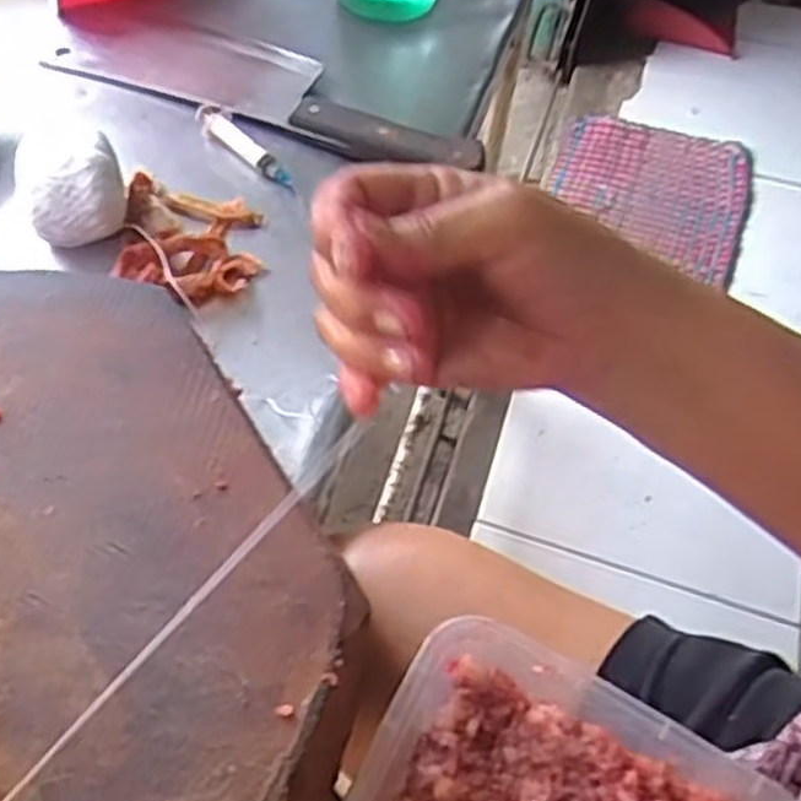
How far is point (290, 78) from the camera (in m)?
0.66
